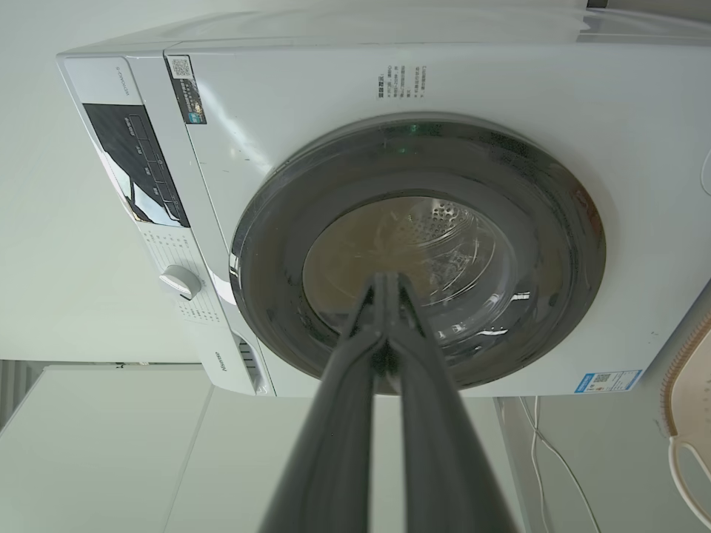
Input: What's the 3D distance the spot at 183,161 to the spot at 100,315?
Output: 121.3 cm
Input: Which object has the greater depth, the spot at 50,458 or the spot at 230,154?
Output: the spot at 50,458
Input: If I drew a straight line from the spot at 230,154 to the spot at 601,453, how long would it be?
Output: 103.0 cm
